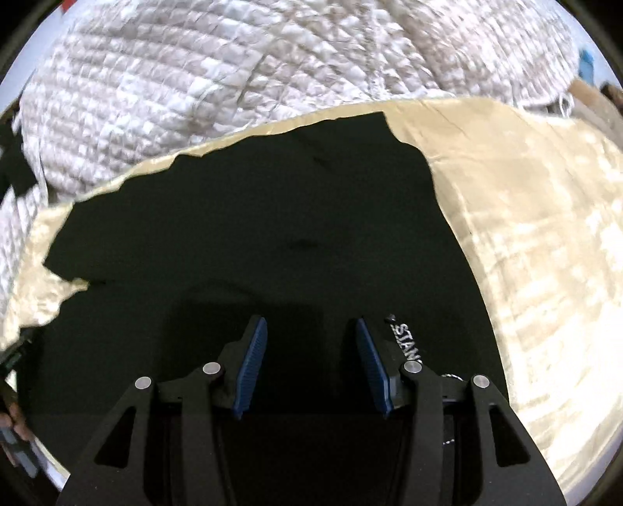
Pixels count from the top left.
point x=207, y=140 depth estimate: 32 centimeters.
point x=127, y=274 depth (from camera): 16 centimeters.
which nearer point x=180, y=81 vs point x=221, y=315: Point x=221, y=315.
